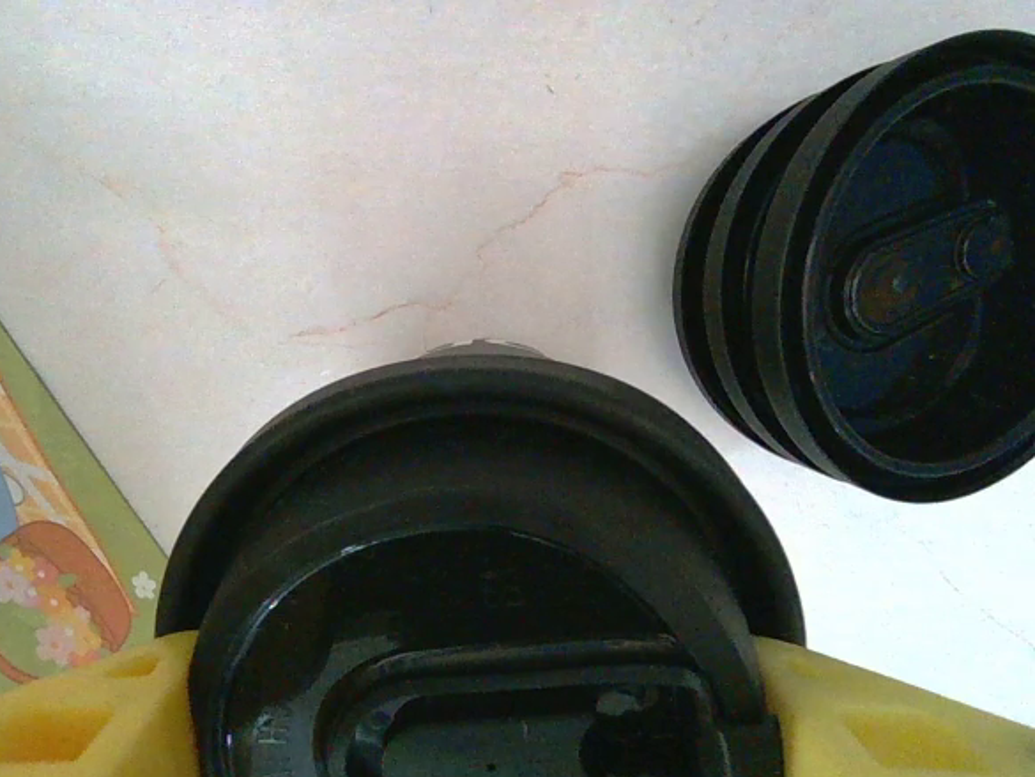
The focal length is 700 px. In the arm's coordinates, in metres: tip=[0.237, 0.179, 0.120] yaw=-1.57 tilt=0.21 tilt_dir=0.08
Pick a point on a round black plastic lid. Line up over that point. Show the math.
Round black plastic lid: pixel (487, 708)
Going straight down, the gripper lands at: (475, 673)
Gap right in the image ~ 0.002 m
Gap up in the image ~ 0.005 m (measured parallel to the ground, though from here the point appears below the landing spot)
Image right, in the arm's axes = (cos(yaw), sin(yaw)) = (cos(-1.57), sin(-1.57)) = (0.001, -1.000)
Image up, in the arm's axes = (-sin(yaw), cos(yaw)) = (1.000, 0.001)
Move = gap right * image right + gap up * image up = 0.002 * (0.001, -1.000) + 0.005 * (1.000, 0.001) = (0.005, -0.002) m
Goal = tip + move = (0.237, 0.179) + (0.005, -0.002) = (0.242, 0.177) m
Distance to move = sqrt(0.005**2 + (-0.002)**2) = 0.005 m
Lined up to begin with (within 0.02 m)? 0.005 < 0.02, so yes
